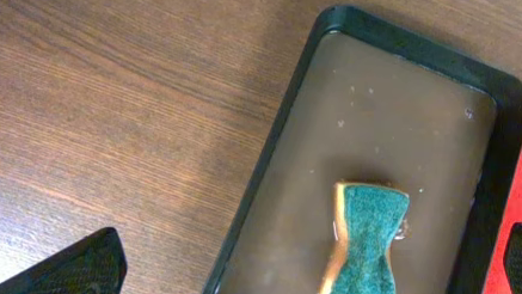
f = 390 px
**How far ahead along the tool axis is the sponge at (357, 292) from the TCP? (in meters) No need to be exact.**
Roughly 0.12 m.

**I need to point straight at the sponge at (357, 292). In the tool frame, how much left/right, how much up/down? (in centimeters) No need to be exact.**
It's 3 cm to the right and 17 cm down.

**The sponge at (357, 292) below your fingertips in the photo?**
Yes.

